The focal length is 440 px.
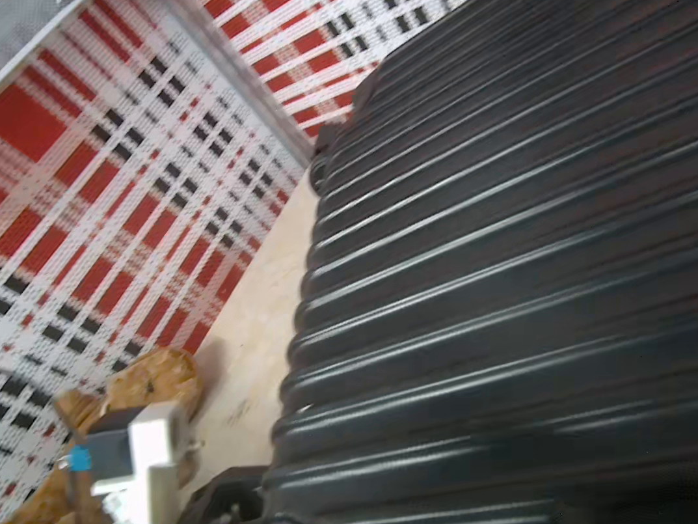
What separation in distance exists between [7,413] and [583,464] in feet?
2.45

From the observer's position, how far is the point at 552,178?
0.18 metres

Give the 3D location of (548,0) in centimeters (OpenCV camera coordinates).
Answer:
(12.4, -14.9, 27.4)

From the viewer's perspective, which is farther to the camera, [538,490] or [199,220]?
[199,220]

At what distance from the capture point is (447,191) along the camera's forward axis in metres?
0.22

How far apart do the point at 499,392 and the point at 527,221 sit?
0.228 feet

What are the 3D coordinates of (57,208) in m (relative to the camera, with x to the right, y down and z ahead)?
(-0.409, -0.067, 0.667)

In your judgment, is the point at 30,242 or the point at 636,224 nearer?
the point at 636,224

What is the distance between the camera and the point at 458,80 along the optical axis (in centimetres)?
28.3

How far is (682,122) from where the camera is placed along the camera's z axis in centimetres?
15.7

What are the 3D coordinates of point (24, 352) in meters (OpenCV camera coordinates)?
(-0.445, 0.120, 0.636)

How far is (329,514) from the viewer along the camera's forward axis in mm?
155

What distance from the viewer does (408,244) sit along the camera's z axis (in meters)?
0.21

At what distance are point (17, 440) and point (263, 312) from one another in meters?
0.37

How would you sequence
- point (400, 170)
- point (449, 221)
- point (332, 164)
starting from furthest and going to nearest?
point (332, 164) > point (400, 170) > point (449, 221)

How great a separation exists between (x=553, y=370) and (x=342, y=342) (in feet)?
0.32

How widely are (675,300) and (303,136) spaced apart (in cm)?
78.5

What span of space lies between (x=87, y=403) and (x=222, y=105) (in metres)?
0.51

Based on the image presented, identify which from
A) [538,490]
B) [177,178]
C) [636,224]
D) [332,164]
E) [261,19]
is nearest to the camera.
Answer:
[538,490]

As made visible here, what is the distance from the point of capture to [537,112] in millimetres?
213

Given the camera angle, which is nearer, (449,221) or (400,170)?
(449,221)

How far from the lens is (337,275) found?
23.4 cm

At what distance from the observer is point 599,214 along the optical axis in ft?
0.52
